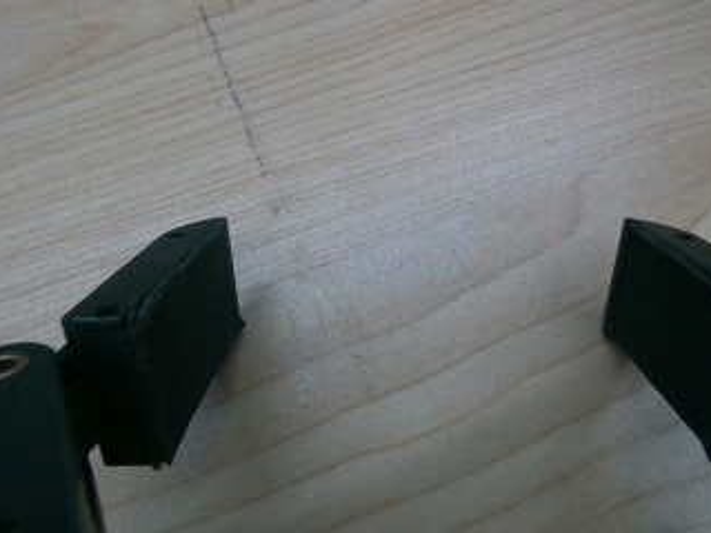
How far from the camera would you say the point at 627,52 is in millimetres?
129

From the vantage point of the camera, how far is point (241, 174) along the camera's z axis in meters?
0.119

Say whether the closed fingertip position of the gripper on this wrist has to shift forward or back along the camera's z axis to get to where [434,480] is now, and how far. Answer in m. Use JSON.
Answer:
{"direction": "back", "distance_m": 0.018}

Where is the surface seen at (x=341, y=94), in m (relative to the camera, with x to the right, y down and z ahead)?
(-0.004, -0.045, 0.128)

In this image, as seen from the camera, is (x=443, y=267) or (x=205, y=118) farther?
(x=205, y=118)

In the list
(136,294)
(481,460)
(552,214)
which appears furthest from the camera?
(552,214)

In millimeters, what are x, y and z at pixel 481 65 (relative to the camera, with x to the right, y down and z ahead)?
(34, -55, 129)

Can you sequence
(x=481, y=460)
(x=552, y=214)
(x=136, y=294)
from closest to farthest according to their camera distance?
(x=136, y=294) < (x=481, y=460) < (x=552, y=214)

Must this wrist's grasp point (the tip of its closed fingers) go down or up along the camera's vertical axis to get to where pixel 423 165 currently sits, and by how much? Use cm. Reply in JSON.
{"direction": "up", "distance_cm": 2.0}

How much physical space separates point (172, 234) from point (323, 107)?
57 mm

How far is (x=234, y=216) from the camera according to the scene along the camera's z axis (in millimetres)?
115

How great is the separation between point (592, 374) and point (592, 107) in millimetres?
71

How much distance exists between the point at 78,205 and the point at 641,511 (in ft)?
0.445

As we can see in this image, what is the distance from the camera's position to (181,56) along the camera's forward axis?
13.6 centimetres

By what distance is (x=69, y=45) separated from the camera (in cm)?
13.9

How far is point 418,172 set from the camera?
0.383 ft

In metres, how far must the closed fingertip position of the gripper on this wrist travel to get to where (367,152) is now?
0.029

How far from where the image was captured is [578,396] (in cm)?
9.3

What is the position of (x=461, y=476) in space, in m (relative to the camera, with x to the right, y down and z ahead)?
(0.020, 0.039, 0.089)

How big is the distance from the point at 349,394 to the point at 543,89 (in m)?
0.093

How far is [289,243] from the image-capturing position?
0.111 metres

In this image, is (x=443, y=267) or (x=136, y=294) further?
(x=443, y=267)

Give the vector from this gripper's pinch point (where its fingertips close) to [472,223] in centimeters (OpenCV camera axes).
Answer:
(1.4, -0.5, 0.3)

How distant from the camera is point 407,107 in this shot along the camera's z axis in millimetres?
125

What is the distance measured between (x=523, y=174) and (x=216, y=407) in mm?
86

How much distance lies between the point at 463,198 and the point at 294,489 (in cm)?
7.2

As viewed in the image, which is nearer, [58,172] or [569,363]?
[569,363]
